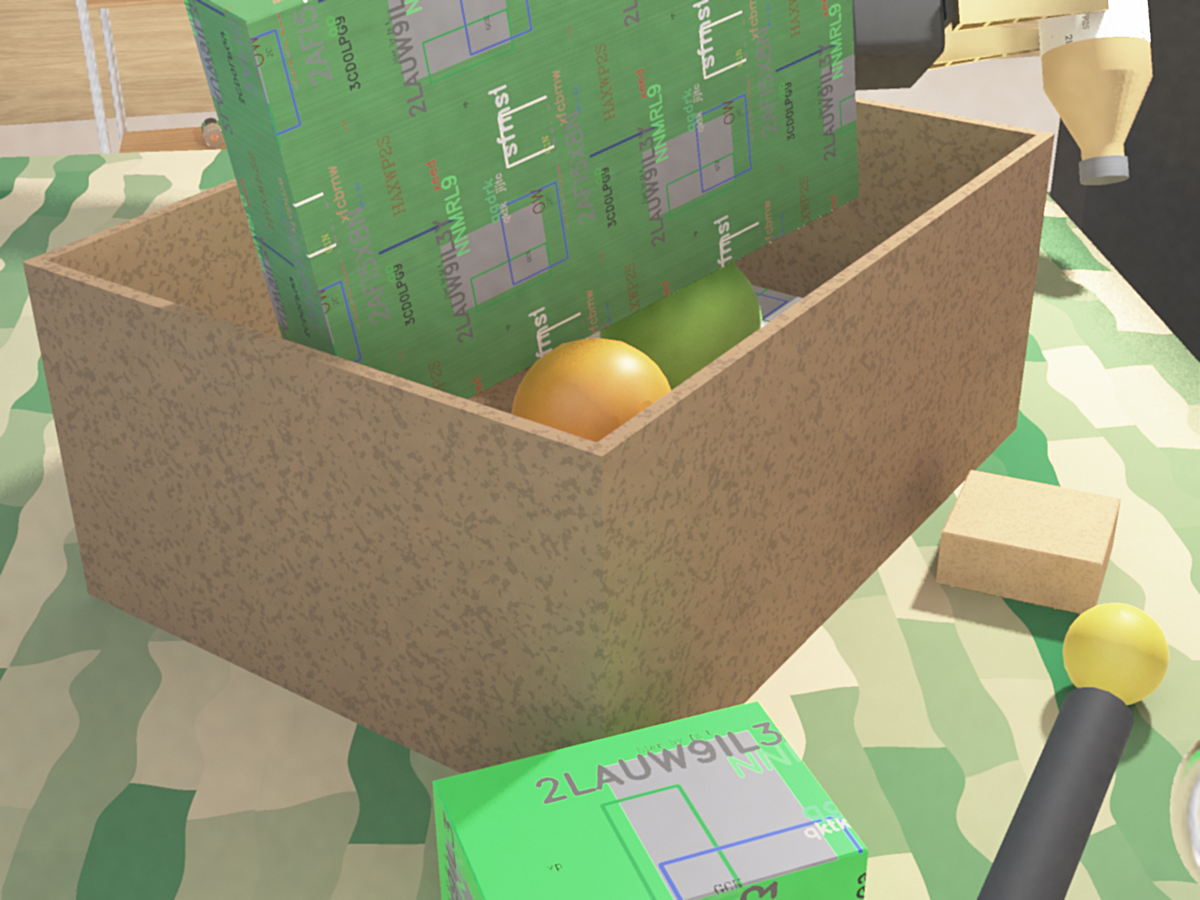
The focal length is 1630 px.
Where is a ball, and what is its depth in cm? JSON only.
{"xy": [1116, 652], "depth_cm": 67.0}
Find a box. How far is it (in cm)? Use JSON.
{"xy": [1028, 542], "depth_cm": 75.3}
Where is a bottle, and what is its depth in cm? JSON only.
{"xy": [1098, 81], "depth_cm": 102.6}
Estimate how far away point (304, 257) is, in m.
0.623
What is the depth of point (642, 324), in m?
0.764
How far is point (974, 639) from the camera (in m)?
0.737
